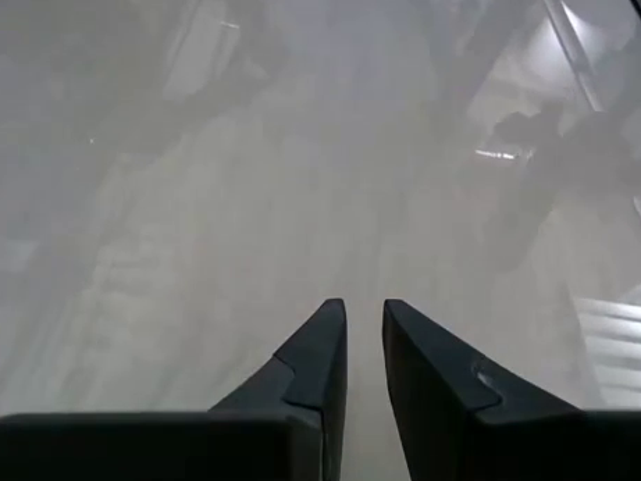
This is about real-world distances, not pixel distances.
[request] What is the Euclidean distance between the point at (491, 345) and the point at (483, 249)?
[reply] 40 millimetres.
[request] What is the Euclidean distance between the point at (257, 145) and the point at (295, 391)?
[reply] 131 millimetres.
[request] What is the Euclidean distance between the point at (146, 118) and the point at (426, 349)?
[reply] 144 millimetres.
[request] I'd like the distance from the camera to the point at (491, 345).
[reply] 150 millimetres.
